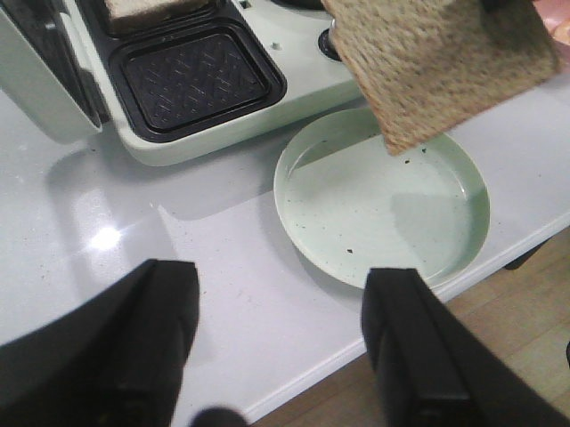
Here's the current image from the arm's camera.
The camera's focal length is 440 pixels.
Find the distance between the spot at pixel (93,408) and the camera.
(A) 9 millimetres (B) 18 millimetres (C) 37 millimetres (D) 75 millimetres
(D)
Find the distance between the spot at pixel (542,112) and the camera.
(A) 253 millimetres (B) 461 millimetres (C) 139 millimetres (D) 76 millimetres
(B)
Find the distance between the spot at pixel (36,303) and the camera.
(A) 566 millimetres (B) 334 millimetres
(B)
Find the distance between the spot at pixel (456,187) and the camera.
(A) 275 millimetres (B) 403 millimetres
(B)
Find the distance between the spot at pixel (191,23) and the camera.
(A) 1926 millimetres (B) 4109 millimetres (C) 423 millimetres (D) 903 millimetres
(C)
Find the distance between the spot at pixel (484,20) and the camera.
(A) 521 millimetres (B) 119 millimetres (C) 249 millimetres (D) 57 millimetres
(C)
